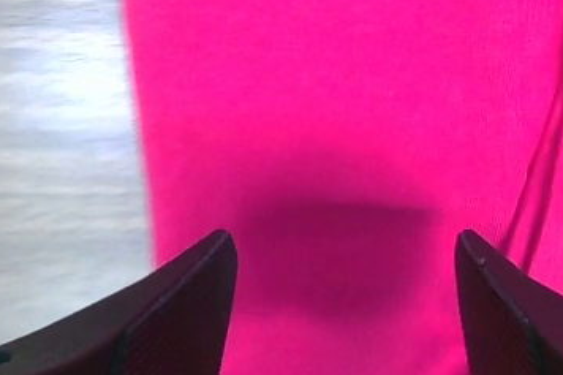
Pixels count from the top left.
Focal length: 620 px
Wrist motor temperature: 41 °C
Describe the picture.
Two dark gripper fingers are open above a bright pink cloth, with a greyish, light surface showing on the left.
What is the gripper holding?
Nothing between its fingers
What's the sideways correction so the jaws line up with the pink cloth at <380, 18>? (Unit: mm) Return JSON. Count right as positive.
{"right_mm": 9}
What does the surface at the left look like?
Pale grey, streaky and shiny
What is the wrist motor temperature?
The wrist motor temperature is 41 °C.
